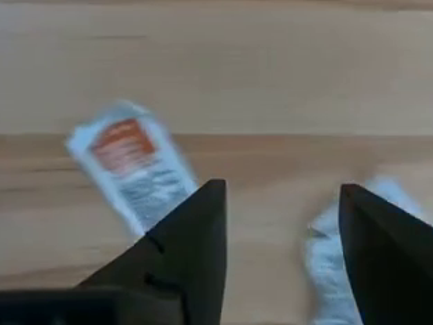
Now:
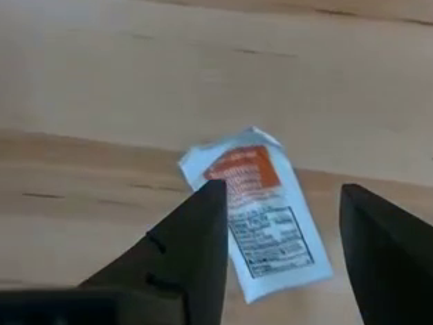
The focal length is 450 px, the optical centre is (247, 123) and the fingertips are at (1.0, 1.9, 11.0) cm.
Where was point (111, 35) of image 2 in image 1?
out of view
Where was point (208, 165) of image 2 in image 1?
[90, 142]
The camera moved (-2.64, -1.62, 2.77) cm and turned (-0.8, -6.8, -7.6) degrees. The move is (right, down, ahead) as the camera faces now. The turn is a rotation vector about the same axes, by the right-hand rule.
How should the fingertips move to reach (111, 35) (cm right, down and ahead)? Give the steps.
Same point in image 1: out of view, so can't triangulate
Depth by eye ≈ 13.8 cm
Right of the camera = (x − centre x) × depth ÷ focal length = (111 − 247) × 13.8 ÷ 450 = -4.2 cm
Down from the camera = (y − centre y) × depth ÷ focal length = (35 − 123) × 13.8 ÷ 450 = -2.7 cm
Offset = (right, down, depth) − fingertips = (-4.2, -2.7, 13.8) − (1.0, 1.9, 11.0) = (-5.2, -4.6, 2.8) cm
Between the fingers? no
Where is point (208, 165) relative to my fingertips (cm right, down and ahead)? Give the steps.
Same point in image 1: (90, 142)
Lens distortion: small
Corrected for the turn = (90, 142) rotated by (0.8, 6.8, 7.6) degrees = (147, 118)
Disparity in x = 147 − 208 = -61 px
Pixels from centre = 147 − 247 = -100 px
Depth = (focal length × move right − pixels from centre × move ahead) ÷ disparity = (450 × (-2.64) − (-100) × 2.77) ÷ (-61) = (-1188 − (-277)) ÷ (-61) = -911 ÷ (-61) = 14.9 cm
Right of the camera = (x − centre x) × depth ÷ focal length = (208 − 247) × 14.9 ÷ 450 = -1.3 cm
Down from the camera = (y − centre y) × depth ÷ focal length = (165 − 123) × 14.9 ÷ 450 = 1.4 cm
Offset = (right, down, depth) − fingertips = (-1.3, 1.4, 14.9) − (1.0, 1.9, 11.0) = (-2.3, -0.5, 3.9) cm
Between the fingers? no
